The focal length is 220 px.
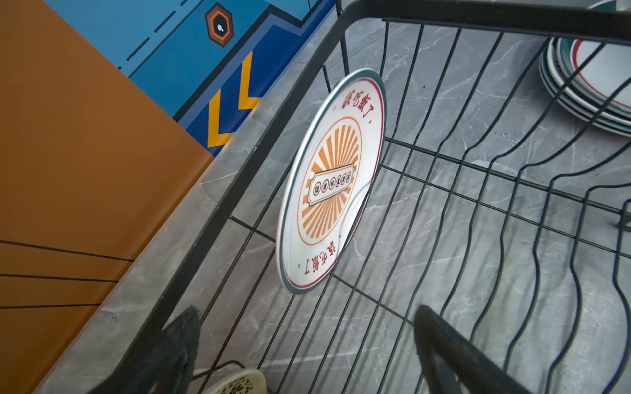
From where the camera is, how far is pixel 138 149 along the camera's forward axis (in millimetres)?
294

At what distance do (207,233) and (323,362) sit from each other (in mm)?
185

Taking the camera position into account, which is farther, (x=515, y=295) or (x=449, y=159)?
(x=449, y=159)

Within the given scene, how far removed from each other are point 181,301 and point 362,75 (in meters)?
0.322

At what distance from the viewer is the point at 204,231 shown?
13.8 centimetres

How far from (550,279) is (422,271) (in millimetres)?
112

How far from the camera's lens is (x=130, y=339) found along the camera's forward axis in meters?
0.289

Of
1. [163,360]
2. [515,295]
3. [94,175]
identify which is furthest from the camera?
[94,175]

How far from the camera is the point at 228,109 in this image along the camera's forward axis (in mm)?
378

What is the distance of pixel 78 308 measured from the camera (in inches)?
12.52

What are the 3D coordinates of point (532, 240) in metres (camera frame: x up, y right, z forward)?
(-0.045, 0.230, 0.226)

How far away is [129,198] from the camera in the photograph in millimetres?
312

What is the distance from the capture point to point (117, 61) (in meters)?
0.240

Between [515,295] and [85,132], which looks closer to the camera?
[515,295]

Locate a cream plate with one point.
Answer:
[239,383]

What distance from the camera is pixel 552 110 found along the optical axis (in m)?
0.269

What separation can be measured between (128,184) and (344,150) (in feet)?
0.976

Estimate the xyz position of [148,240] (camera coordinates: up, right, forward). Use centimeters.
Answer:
(-7.3, -26.1, 36.4)
